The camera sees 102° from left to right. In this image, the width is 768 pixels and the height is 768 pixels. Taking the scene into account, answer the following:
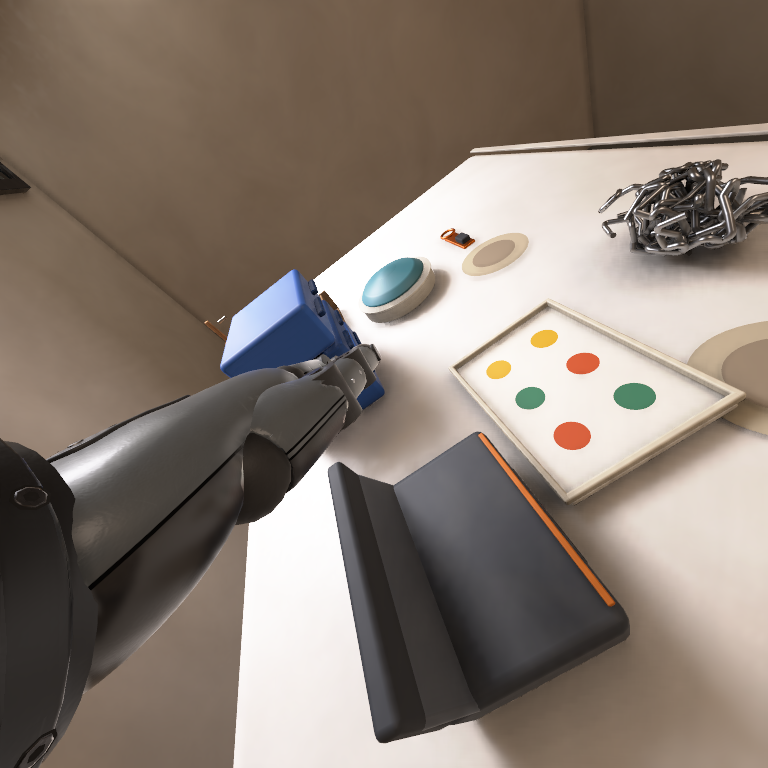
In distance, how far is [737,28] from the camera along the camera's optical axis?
1214 millimetres

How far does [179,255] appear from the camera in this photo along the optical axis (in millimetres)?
1712

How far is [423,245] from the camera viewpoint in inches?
27.14

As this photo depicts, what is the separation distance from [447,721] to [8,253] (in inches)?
69.45

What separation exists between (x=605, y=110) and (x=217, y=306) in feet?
8.63

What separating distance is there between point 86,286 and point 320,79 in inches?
56.58

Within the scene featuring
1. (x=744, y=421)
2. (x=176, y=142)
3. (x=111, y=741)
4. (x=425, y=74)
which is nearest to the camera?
(x=744, y=421)

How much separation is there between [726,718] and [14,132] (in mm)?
2428

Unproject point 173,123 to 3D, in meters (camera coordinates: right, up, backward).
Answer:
(-0.977, 1.209, -1.422)

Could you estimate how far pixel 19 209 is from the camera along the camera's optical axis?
1.25m

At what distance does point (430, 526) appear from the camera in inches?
9.29

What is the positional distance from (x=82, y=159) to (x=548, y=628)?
2.25 meters

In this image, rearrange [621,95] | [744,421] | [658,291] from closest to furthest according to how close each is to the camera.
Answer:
1. [744,421]
2. [658,291]
3. [621,95]

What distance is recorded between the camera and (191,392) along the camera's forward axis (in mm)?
1463

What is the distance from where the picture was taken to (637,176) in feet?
1.47

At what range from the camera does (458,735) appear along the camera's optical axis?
19.8 centimetres

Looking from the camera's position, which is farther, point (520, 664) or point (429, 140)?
point (429, 140)

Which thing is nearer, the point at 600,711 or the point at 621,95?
the point at 600,711

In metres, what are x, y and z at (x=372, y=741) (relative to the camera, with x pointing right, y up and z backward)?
(-0.008, -0.254, -0.218)

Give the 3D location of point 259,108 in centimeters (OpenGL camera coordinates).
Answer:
(-60.0, 132.7, -147.6)

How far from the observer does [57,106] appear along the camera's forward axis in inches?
51.10

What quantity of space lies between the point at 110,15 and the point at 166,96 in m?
0.26

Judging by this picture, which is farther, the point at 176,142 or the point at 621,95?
the point at 621,95
